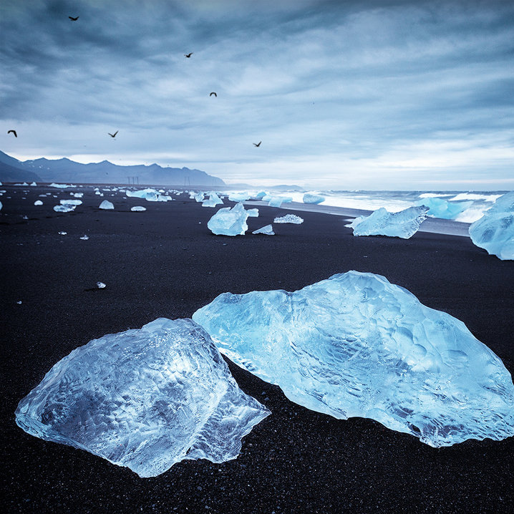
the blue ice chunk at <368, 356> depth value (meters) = 1.28
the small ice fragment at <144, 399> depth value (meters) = 1.08
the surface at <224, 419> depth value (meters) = 1.17
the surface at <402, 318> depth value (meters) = 1.32
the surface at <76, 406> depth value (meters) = 1.04
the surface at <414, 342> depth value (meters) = 1.26
